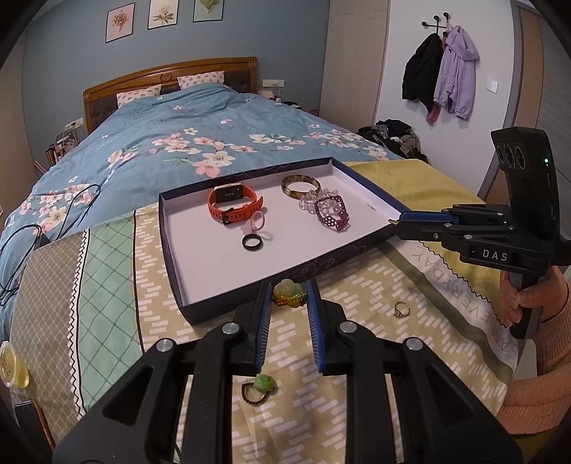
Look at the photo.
whether the dark blue box tray at (221, 307) is farther from the viewer than point (109, 263)
(yes/no) -> no
Distance from camera to point (341, 301): does it exceed 40 cm? (yes/no) -> no
Ranking point (139, 282) and point (339, 342) by distance from the camera, which comes out farther? -> point (139, 282)
Depth check: which is nearer the camera, point (243, 117) or point (128, 159)? -> point (128, 159)
What's the range from the camera to point (171, 82)? Round it. -> ~147 cm
How far does the dark blue box tray at (221, 307) sit from point (341, 301)? Round it. -> ~11 cm
What's the straight distance from point (128, 159) over to point (139, 282)? Round it. -> ~54 cm
Could you work out the distance between point (171, 82) and point (243, 117)? Round it. -> ~119 cm
